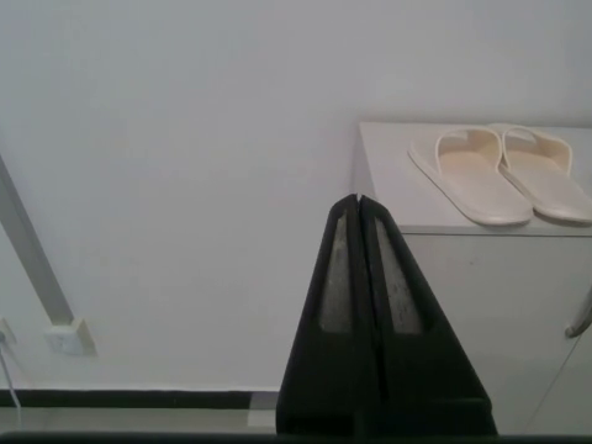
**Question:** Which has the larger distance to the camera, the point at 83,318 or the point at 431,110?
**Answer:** the point at 83,318

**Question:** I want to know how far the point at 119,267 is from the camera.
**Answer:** roughly 68.2 cm

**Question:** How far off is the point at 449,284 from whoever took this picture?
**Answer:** roughly 36.0 cm

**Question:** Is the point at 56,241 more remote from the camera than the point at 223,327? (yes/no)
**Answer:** no

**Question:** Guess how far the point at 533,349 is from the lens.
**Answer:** roughly 41.8 cm

